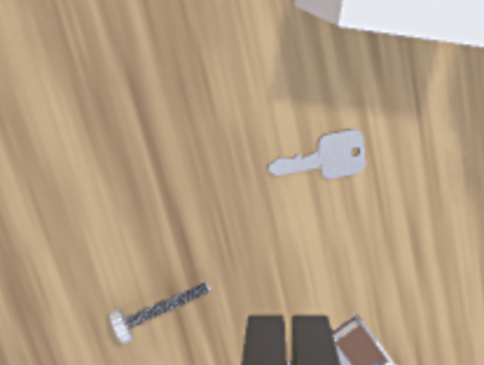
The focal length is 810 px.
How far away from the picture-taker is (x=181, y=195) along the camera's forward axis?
13.01 inches

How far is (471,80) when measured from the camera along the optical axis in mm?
336

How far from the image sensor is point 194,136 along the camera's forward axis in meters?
0.324

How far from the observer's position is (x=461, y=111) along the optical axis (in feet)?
1.114
